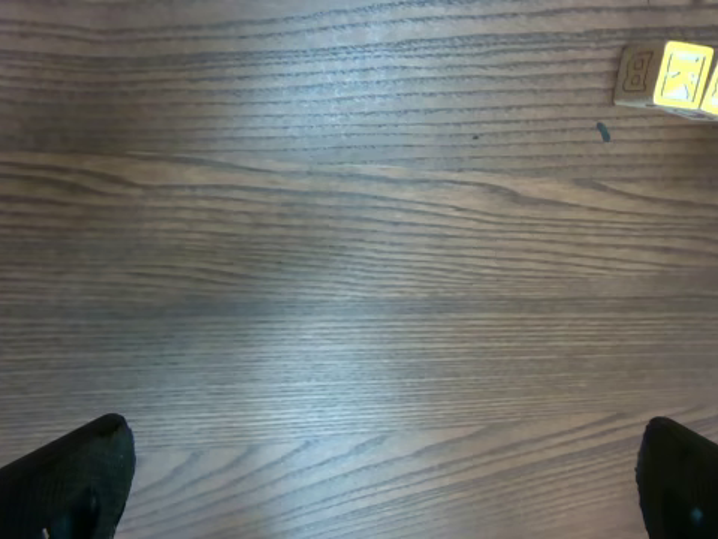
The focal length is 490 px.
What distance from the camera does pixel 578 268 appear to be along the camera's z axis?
0.296m

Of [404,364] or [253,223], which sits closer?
[253,223]

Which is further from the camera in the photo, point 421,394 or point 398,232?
point 421,394

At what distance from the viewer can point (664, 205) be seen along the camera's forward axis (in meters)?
0.295

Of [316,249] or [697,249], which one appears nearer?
[316,249]

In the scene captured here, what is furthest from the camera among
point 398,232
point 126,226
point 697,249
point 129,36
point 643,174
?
point 697,249

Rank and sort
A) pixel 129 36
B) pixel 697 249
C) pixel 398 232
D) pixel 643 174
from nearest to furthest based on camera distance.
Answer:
pixel 129 36, pixel 398 232, pixel 643 174, pixel 697 249

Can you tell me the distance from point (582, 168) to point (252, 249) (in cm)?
19.1

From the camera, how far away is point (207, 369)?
26.3 cm

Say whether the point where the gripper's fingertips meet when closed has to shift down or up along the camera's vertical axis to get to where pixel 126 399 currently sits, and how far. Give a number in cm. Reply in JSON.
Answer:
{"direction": "down", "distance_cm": 3.4}

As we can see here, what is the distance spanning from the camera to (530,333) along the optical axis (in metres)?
0.303

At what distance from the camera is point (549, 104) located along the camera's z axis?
25.8 cm

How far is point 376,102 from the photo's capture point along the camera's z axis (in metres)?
0.239

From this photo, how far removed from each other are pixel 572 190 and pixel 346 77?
0.477ft

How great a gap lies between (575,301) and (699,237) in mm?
97

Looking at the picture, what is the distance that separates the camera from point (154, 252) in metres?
0.239

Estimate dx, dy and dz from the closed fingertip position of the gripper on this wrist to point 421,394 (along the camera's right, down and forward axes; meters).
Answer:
(0.036, 0.043, 0.205)

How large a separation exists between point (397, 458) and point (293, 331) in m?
0.115

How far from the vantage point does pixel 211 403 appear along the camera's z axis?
0.888 ft

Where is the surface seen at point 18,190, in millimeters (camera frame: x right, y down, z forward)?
(-149, -35, 218)

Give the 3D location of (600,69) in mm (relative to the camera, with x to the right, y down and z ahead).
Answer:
(132, -109, 258)

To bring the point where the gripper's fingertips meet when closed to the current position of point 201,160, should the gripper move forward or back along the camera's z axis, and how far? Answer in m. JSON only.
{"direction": "forward", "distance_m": 0.135}

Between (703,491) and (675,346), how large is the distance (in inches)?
12.38

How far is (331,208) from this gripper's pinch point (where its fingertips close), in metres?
0.170

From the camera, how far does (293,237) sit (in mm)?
251

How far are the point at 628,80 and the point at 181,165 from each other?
23.4 cm

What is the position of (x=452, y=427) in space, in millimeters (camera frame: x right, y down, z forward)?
(61, 103, 313)
